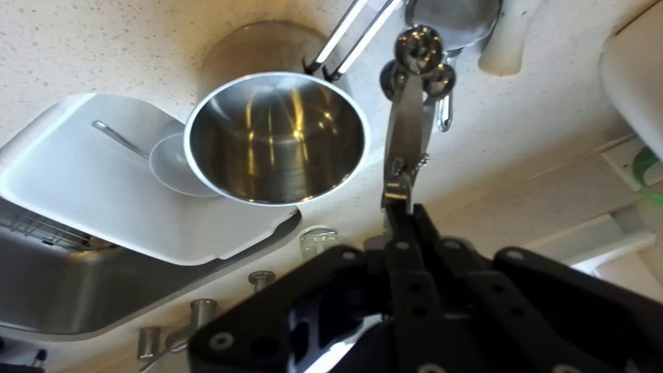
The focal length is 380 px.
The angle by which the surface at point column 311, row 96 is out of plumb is 61 degrees.
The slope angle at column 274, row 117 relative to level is 25 degrees.
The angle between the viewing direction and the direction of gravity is 52 degrees.
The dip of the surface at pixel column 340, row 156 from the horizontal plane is 84 degrees.
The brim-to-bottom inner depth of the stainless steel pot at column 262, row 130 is 101 millimeters.
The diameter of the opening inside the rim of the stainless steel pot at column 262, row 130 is 161 millimeters.
